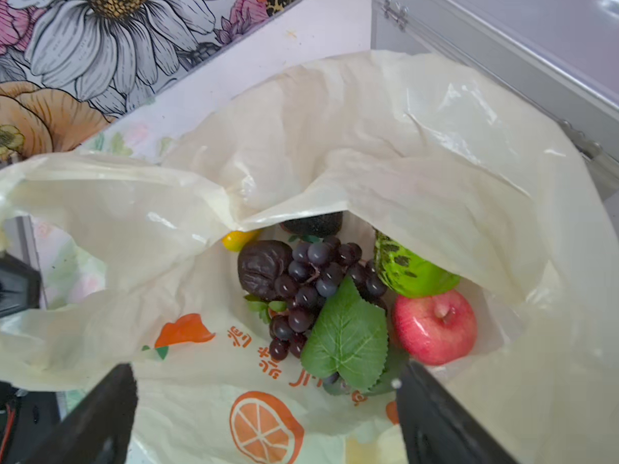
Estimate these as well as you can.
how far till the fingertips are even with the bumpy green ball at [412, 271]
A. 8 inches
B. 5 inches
B.
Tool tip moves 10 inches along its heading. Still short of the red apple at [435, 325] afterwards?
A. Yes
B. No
B.
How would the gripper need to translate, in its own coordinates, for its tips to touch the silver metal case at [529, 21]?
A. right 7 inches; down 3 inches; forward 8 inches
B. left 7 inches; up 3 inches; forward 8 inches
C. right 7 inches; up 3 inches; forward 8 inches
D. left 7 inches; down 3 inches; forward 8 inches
C.
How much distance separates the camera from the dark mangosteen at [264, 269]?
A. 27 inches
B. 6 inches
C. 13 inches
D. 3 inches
C.
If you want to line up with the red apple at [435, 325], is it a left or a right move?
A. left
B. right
B.
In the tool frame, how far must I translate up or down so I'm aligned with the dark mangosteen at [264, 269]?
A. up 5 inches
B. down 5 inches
B.
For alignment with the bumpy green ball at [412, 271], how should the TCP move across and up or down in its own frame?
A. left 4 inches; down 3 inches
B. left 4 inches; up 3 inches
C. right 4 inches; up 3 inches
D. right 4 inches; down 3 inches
D.
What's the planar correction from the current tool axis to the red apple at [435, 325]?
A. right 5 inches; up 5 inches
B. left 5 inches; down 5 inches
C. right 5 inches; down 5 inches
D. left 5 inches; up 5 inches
C.
